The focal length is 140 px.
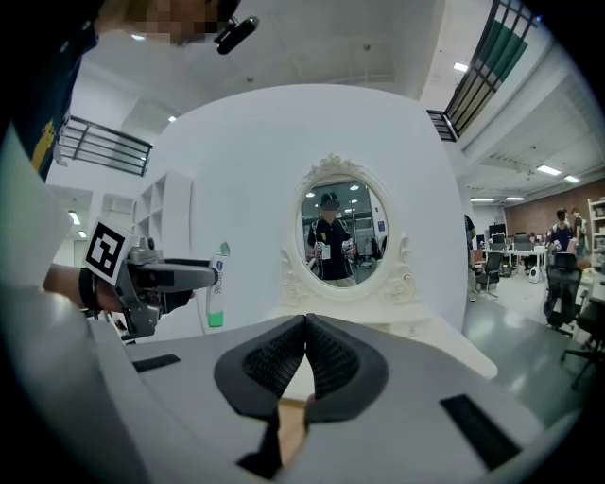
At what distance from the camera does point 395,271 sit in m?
0.604

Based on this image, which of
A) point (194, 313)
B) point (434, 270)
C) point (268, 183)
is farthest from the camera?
point (194, 313)

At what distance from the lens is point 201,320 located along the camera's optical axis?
108.5cm

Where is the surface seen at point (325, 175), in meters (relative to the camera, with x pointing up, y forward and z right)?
(0.353, 0.705, 0.109)

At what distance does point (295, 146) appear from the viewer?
0.772 meters

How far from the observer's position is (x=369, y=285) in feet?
2.100

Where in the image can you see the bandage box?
[216,286]

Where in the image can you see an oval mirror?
[342, 232]

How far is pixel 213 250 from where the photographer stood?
0.995m

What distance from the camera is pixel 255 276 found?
0.861 meters

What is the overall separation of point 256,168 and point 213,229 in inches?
22.23

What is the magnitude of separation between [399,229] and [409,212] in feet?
0.341

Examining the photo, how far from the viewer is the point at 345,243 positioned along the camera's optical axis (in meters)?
0.711

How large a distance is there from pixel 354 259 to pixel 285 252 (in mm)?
371

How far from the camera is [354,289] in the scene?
2.157 ft

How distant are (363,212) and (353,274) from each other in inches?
12.50

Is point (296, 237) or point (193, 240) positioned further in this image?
point (193, 240)

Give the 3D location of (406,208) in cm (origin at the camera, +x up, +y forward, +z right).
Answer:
(16.7, 60.0, 49.6)

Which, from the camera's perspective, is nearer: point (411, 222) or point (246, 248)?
point (411, 222)
